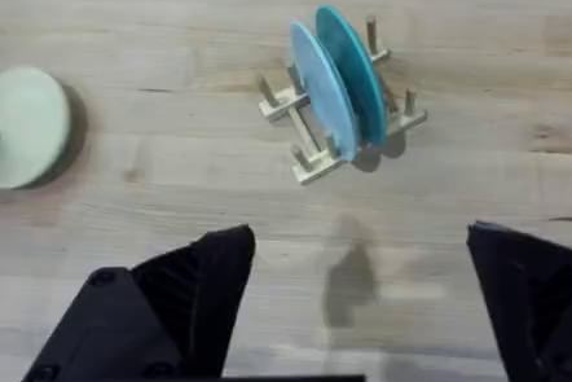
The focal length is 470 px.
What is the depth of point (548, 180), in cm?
41.3
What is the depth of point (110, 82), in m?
0.455
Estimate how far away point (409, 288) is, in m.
0.405
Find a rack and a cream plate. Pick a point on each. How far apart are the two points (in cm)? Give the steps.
Rack: pixel (308, 131), depth ~ 42.9 cm
Cream plate: pixel (22, 123), depth ~ 45.0 cm
Offset in the image plane ~ 27.5 cm
Depth offset = 45.0 - 42.9 = 2.1 cm
Total distance = sqrt(offset in the image plane**2 + depth offset**2) = sqrt(27.5**2 + 2.1**2) = 27.6 cm
